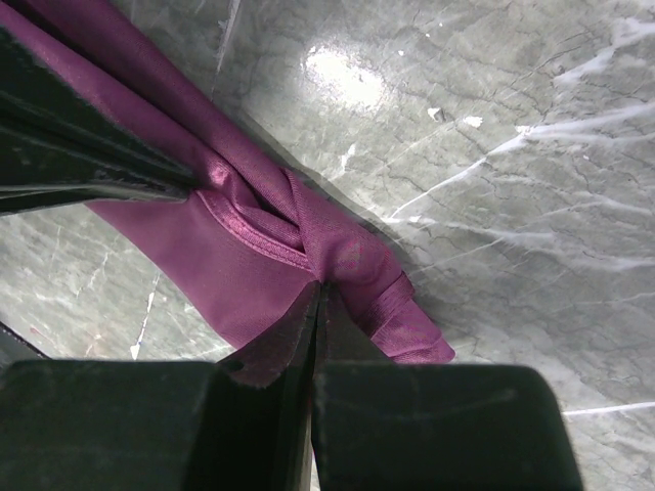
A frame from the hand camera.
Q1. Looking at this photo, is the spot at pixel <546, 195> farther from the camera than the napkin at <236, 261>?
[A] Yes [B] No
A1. B

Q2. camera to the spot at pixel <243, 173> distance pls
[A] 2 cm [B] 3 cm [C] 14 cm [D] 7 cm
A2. C

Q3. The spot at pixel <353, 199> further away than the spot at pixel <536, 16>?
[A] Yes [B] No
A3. A

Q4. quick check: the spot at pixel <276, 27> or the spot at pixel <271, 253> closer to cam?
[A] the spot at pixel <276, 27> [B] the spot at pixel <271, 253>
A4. A

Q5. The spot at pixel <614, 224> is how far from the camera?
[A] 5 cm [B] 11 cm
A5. B

